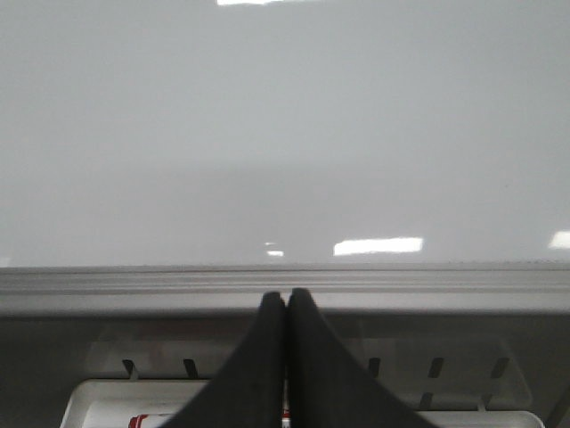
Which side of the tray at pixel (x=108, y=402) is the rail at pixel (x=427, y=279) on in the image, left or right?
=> right
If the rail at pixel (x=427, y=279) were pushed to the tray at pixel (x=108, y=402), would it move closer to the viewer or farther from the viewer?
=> farther
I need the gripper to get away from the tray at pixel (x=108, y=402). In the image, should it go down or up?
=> up
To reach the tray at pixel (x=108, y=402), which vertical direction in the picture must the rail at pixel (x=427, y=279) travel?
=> down
